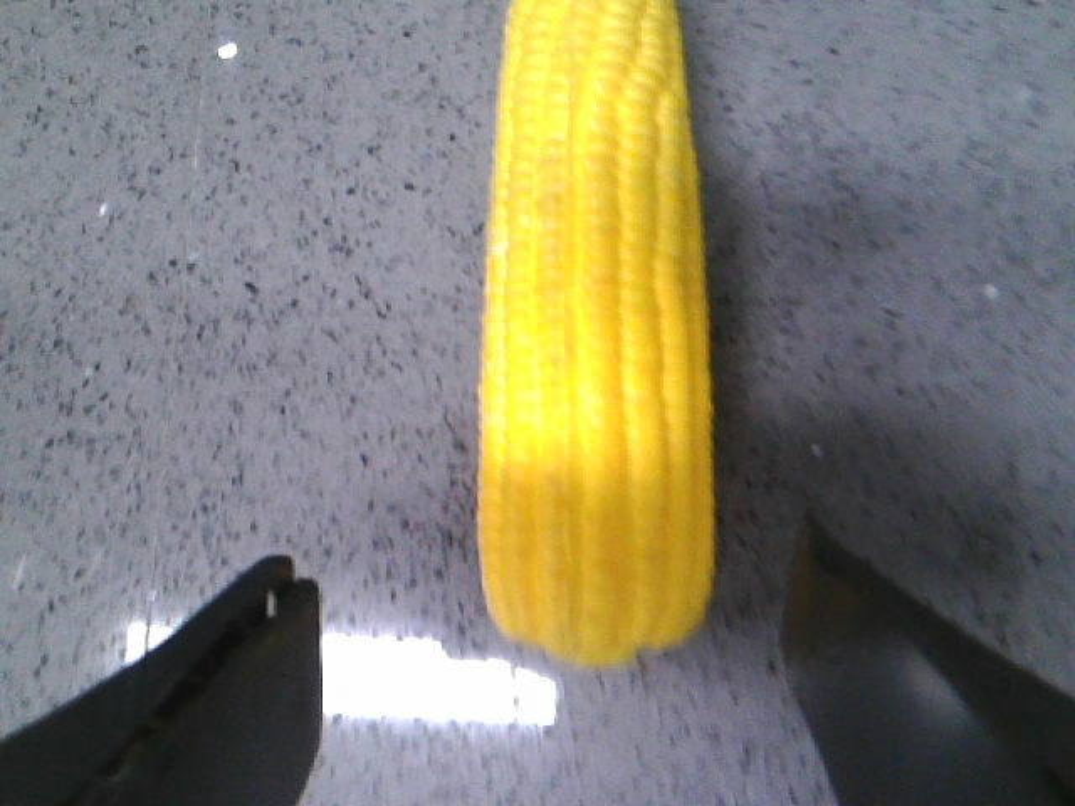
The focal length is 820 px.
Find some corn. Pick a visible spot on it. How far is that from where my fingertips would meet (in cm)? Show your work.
Where the fingertips would meet: pixel (553, 610), depth ≈ 11.7 cm
Corn: pixel (595, 499), depth ≈ 16.4 cm
Ahead = object depth − fingertip depth = 16.4 − 11.7 = 4.7 cm
Right of the fingertips ≈ 1.0 cm
Down from the fingertips ≈ -0.9 cm
Total distance = √(ahead² + right² + down²) = √(4.7² + 1.0² + (-0.9)²) = 4.9 cm
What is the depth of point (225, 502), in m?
0.213
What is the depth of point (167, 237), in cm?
22.3
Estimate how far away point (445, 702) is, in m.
0.204
